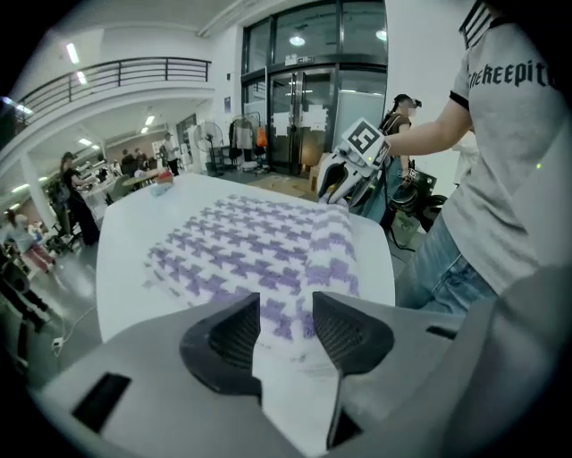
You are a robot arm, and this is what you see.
* **direct distance the point at column 228, row 320–the point at column 291, row 273 (inches):** 6.1
* **the point at column 216, row 236 depth beyond the point at column 391, row 302 (inches):** 4.0
* **farther from lens, the point at column 327, row 134 or the point at column 228, row 320:** point at column 327, row 134
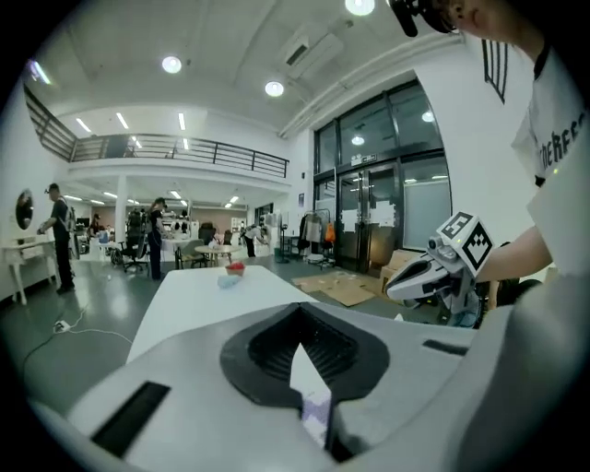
* **direct distance the point at column 418, row 284–the point at column 419, row 250 (inches):** 173.5
* **the point at column 251, row 284 depth beyond the point at column 283, row 300 (inches):** 5.9
* **farther from lens, the point at column 399, row 284 or the point at column 418, row 284:** point at column 399, row 284
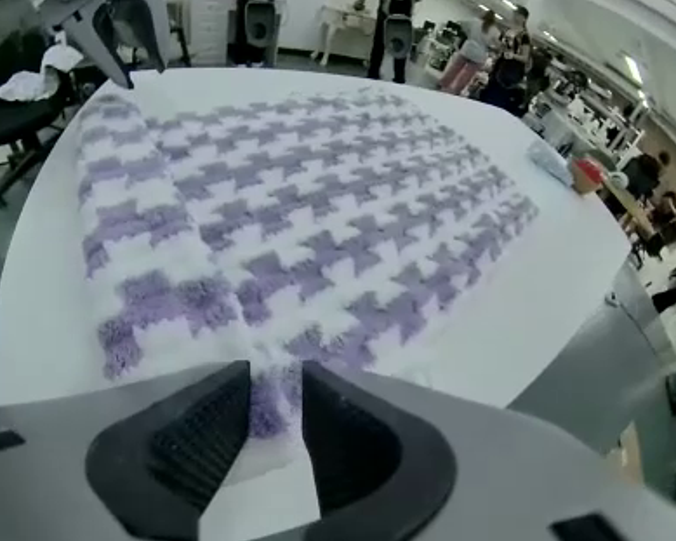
* **direct distance the point at column 430, row 207–the point at column 204, row 430 (inches):** 10.3
* **the point at column 244, row 369 depth beyond the point at column 204, row 430 (inches):** 1.1
* **farther from lens, the point at column 518, row 265 or the point at column 28, row 220:** point at column 518, row 265
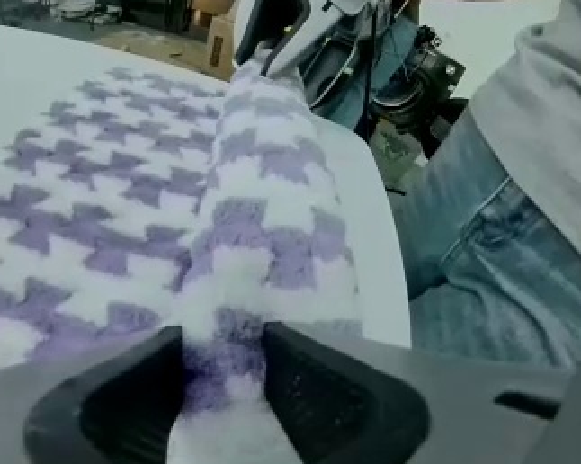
* **direct distance the point at column 252, row 346–the point at column 250, row 27 (inches):** 11.0
* **farther from lens, the point at column 250, row 27 or the point at column 227, row 51:** point at column 227, row 51
